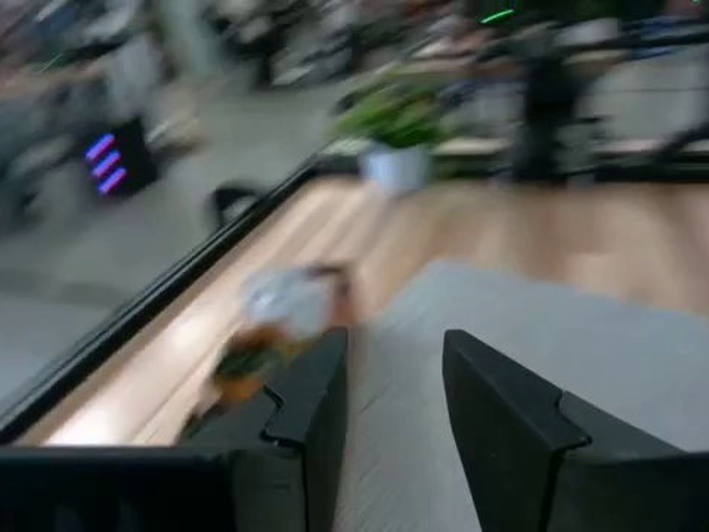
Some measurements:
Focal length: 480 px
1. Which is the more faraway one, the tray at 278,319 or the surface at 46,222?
surface at 46,222
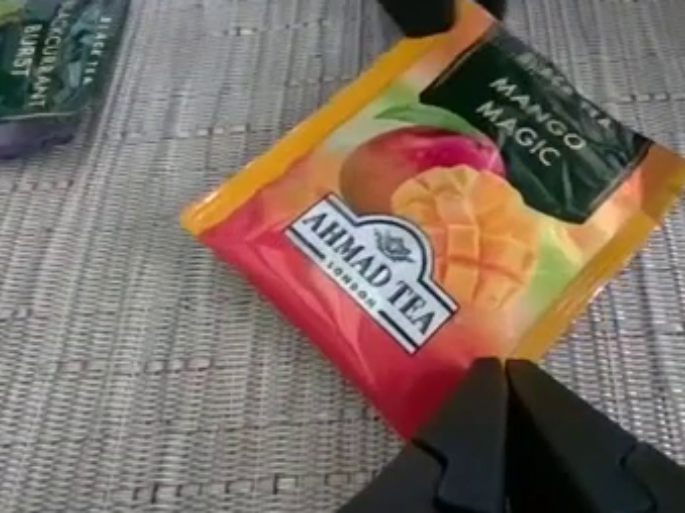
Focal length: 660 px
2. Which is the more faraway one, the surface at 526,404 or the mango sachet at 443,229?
mango sachet at 443,229
